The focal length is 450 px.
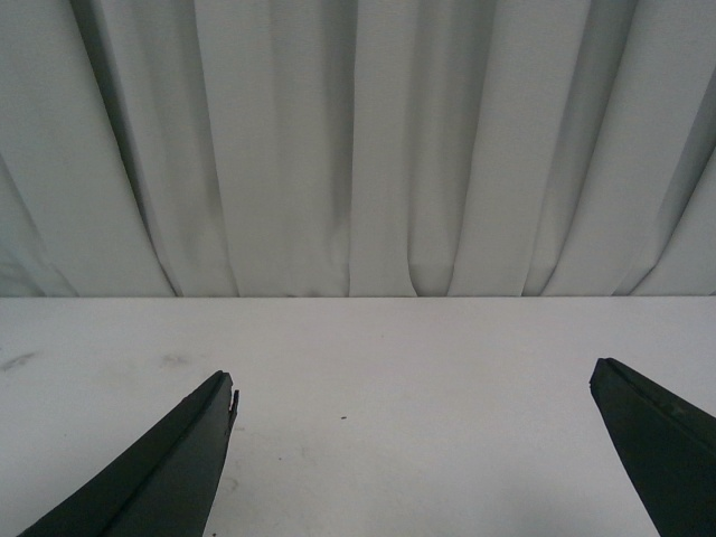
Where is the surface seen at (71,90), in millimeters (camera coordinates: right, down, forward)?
(-272, -174, 418)

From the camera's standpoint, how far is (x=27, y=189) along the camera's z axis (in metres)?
0.48

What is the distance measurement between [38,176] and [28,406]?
23.7 centimetres

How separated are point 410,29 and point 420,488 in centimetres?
38.1

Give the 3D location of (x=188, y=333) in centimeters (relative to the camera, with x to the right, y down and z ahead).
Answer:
(-20.3, 7.2, 53.1)

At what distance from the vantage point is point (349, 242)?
52.4cm

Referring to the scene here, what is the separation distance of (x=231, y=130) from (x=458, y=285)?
32.9 centimetres

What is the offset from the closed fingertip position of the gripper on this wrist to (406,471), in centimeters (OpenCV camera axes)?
(3.2, 14.2, 27.0)

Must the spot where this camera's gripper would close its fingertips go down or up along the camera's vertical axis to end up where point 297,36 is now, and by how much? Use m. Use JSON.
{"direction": "up", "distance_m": 0.232}

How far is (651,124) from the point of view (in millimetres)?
431

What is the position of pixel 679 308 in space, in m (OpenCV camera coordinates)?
(0.420, 0.045, 0.576)

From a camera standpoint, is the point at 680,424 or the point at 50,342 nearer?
the point at 680,424

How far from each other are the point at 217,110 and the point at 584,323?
484 millimetres

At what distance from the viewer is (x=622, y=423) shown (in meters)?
0.09

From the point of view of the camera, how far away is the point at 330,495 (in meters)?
0.35

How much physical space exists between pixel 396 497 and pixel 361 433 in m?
0.07

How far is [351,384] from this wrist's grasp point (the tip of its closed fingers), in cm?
37.0

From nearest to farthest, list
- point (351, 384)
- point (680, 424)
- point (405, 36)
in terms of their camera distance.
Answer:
point (680, 424), point (405, 36), point (351, 384)

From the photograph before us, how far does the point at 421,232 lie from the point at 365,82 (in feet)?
0.60

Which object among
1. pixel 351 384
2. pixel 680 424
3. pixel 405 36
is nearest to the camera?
pixel 680 424

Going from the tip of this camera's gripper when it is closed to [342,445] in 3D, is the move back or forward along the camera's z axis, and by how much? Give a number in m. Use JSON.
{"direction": "forward", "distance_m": 0.292}

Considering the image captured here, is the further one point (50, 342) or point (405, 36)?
point (50, 342)

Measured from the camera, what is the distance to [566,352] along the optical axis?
0.50 meters

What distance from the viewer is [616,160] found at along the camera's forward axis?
455mm

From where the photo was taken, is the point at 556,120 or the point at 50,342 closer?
the point at 556,120

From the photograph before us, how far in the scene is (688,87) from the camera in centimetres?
40.8

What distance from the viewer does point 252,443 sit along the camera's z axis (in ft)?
1.29
